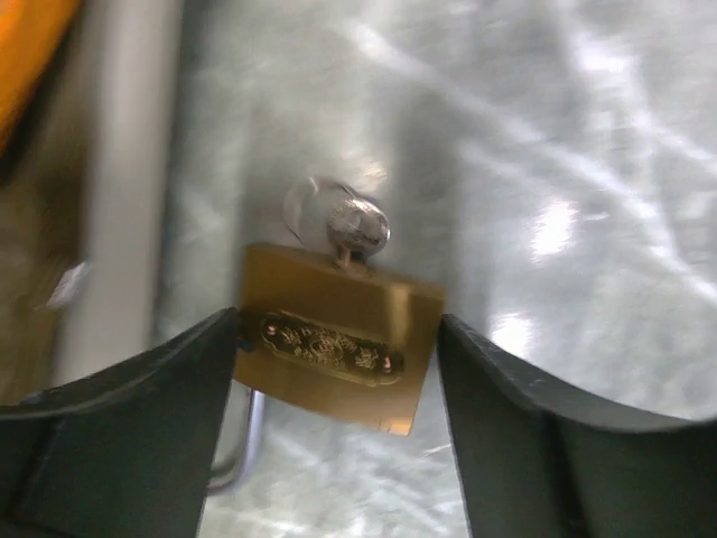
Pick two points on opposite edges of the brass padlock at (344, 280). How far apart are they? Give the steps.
True size: about 7.1 cm
Edges: (308, 410), (367, 200)
Apparent size = sqrt((367 - 308)^2 + (410 - 200)^2) = 218 px
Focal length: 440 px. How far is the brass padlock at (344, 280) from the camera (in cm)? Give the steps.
Depth = focal length * true size / apparent size = 440 * 7.1 / 218 = 14.3 cm
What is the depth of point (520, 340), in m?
0.151
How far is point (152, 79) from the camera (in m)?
0.126
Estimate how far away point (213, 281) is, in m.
0.159
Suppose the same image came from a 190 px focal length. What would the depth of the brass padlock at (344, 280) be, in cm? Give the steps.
Depth = focal length * true size / apparent size = 190 * 7.1 / 218 = 6.2 cm
